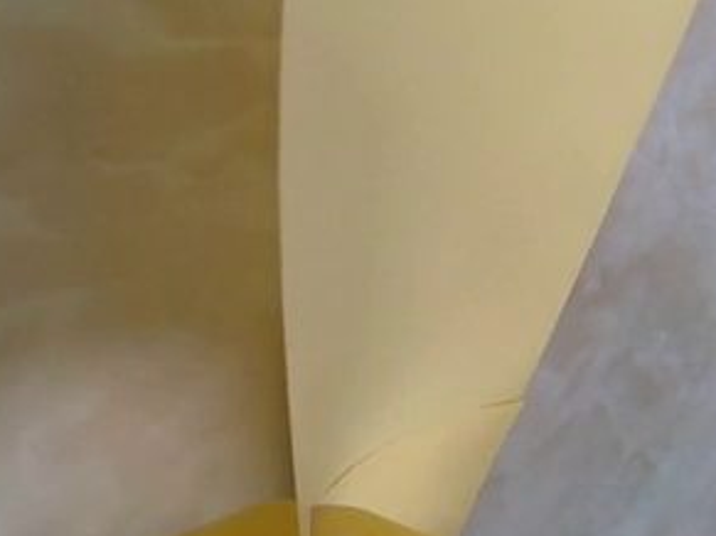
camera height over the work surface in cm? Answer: 8.6
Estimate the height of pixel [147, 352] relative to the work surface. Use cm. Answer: 0.0
